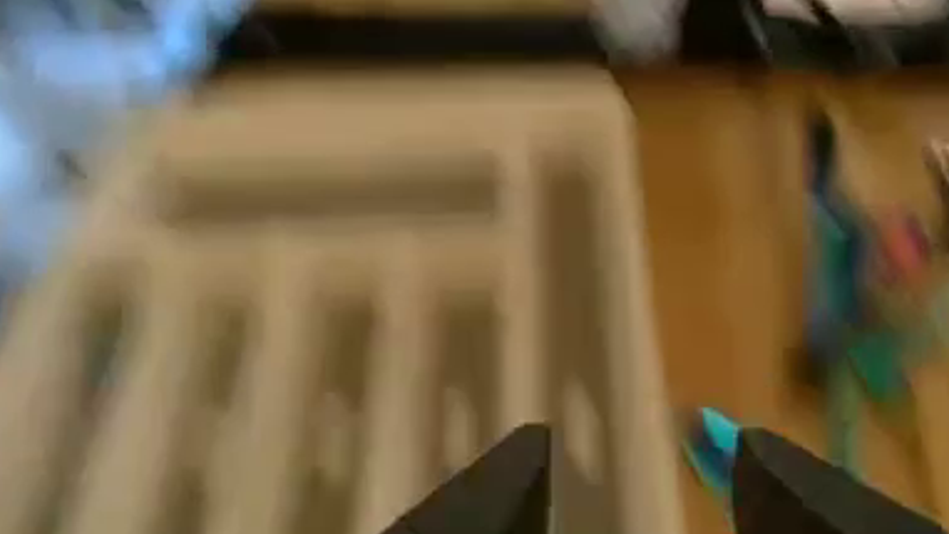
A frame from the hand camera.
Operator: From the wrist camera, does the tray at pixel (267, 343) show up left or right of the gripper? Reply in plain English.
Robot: Should be left.
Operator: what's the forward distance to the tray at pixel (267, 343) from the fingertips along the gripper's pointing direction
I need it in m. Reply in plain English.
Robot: Roughly 0.283 m.
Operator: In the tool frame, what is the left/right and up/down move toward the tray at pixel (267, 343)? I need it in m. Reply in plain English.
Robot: It's 0.166 m left and 0.092 m down in the gripper's frame.
